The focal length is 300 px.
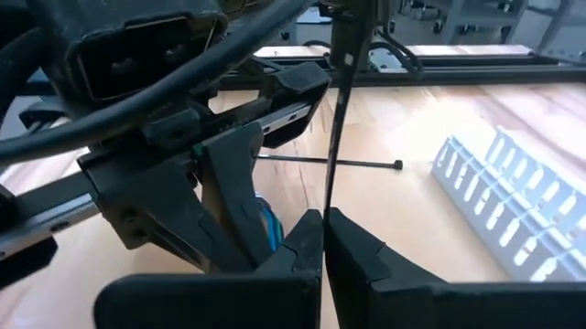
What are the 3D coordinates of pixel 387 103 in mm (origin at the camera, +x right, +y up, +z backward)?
(130, 88, -414)

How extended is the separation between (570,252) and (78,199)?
0.263 metres

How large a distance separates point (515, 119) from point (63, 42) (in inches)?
18.83

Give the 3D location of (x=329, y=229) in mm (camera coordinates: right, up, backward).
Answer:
(10, -19, -88)

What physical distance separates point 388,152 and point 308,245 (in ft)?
0.877

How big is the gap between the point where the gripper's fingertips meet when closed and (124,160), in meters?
0.088

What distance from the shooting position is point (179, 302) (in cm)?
3.6

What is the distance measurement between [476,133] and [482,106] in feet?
0.297

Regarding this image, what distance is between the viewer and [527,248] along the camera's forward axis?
19.9 cm

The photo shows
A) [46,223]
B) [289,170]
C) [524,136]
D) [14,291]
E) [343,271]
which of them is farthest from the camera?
[524,136]

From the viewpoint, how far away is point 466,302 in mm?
36

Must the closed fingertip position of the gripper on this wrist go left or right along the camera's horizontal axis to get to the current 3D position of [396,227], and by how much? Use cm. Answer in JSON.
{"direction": "right", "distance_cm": 7.0}

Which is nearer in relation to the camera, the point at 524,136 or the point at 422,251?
the point at 422,251

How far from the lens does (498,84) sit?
49.0cm

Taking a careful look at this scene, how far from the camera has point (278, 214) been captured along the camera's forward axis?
0.244 meters

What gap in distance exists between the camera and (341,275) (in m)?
0.081

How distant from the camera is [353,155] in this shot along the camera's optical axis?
0.313 metres

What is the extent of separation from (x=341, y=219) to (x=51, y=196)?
0.372ft

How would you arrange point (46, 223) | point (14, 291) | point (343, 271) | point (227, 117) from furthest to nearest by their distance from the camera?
point (14, 291) → point (227, 117) → point (46, 223) → point (343, 271)

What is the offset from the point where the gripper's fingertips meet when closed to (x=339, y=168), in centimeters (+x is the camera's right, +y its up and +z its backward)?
(3.4, 1.7, -18.6)

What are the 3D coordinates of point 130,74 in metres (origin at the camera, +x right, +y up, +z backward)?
(-0.062, 0.035, -0.111)

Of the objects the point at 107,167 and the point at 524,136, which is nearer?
the point at 107,167

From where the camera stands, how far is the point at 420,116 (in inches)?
15.29

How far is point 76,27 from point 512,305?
0.125 meters

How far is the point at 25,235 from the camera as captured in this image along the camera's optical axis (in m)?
0.107

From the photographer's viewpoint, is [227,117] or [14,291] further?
[14,291]

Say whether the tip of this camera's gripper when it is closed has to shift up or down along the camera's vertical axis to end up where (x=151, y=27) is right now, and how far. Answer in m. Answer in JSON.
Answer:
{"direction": "up", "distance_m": 0.067}
